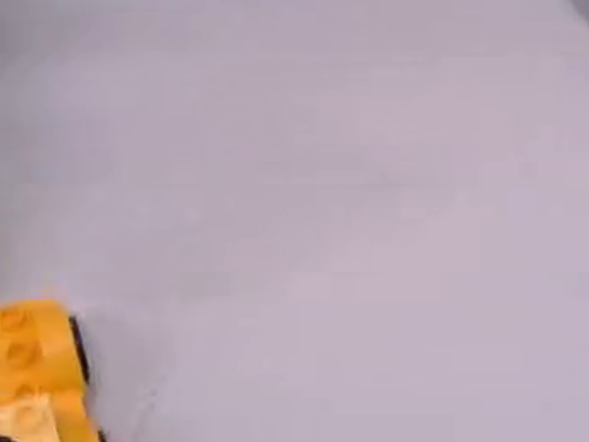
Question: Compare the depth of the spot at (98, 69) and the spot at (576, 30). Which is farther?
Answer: spot at (576, 30)

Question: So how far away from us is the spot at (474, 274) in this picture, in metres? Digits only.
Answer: 0.338

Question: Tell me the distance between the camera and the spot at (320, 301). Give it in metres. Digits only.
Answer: 0.313

